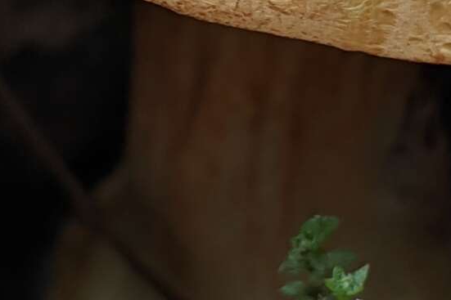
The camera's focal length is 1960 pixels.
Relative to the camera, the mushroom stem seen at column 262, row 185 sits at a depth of nine inches.
